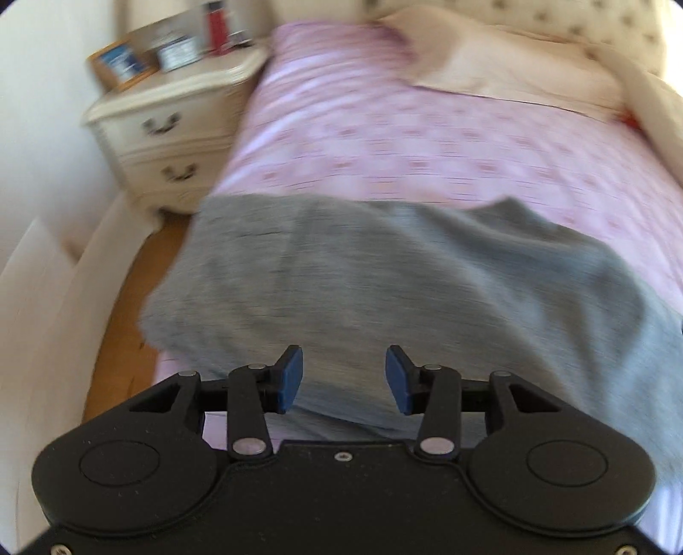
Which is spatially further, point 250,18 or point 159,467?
point 250,18

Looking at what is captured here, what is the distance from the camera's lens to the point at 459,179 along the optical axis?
1.042 ft

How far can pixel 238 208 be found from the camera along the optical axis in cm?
24.9

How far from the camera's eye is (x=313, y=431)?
169 millimetres

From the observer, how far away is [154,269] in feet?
3.09

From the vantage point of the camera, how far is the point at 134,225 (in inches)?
36.91

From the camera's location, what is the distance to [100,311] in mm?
771

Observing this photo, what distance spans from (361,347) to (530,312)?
12.8 cm

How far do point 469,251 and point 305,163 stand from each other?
0.680ft

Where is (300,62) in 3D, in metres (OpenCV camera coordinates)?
(-0.095, -0.474, 0.578)

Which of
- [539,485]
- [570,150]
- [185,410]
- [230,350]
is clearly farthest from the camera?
[570,150]

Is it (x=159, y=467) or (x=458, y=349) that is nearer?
(x=159, y=467)

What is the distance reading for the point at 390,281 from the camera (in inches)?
8.25

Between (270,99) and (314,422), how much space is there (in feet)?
1.62

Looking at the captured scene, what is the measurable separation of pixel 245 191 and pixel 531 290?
0.953 feet

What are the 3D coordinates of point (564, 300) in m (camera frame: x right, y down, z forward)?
(0.175, 0.017, 0.207)

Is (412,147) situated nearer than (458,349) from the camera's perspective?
No

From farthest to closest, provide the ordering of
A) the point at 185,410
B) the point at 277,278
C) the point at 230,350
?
the point at 277,278 → the point at 230,350 → the point at 185,410

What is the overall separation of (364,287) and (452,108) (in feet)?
1.28

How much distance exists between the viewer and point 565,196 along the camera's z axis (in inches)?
12.13

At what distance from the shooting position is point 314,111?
420 millimetres

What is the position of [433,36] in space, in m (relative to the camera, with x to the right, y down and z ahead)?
(0.198, -0.534, 0.528)

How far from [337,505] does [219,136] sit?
896mm
